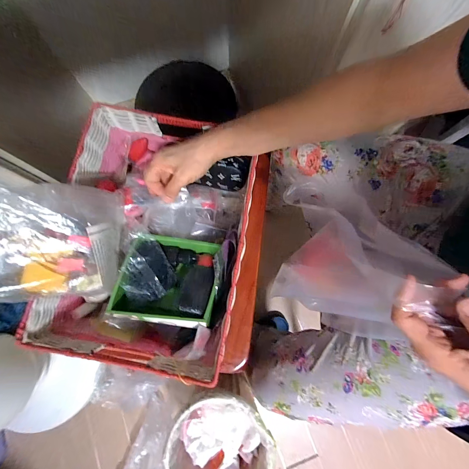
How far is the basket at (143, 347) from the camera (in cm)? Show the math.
Opposite edges: (181, 118), (127, 367)
Physical size ≈ 39.4 cm
Size in pixels = √((181 - 127)² + (367 - 118)²) = 255 px
Focal length ≈ 240 px
Distance = focal length × physical size / size in pixels = 240 × 39.4 / 255 = 37.1 cm
